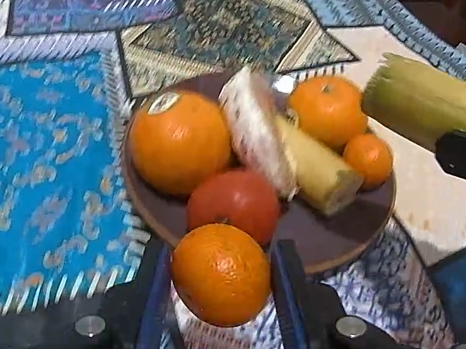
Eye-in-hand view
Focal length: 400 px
If the camera pans left, will the brown plate seen at (327,243) drift toward the middle of the frame?
No
Is it false that the brown plate seen at (327,243) sits left of the photo's centre?
Yes
